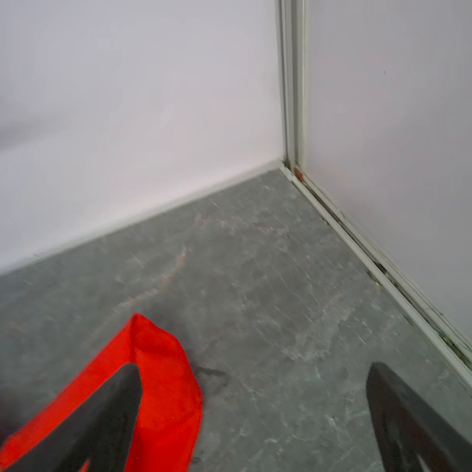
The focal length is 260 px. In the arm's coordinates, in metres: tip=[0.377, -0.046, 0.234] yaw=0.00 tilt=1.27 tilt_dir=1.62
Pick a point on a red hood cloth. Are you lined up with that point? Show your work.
Red hood cloth: at (166, 431)
Where the gripper would land, going straight down: (289, 462)
Error right in the picture ≈ -0.115 m
Error up in the picture ≈ 0.024 m
Picture right, in the arm's axes = (cos(yaw), sin(yaw)) = (cos(0.00), sin(0.00)) = (1.000, 0.000)
Picture up, in the arm's axes = (-sin(yaw), cos(yaw)) = (0.000, 1.000)
Move = error right * picture right + error up * picture up = -0.115 * (1.000, 0.000) + 0.024 * (0.000, 1.000) = (-0.115, 0.024) m
Target = tip + move = (0.377, -0.046) + (-0.115, 0.024) = (0.262, -0.022) m
Distance to move = sqrt((-0.115)^2 + 0.024^2) = 0.117 m
Lined up (within 0.02 m)? 0.117 >= 0.02, so no
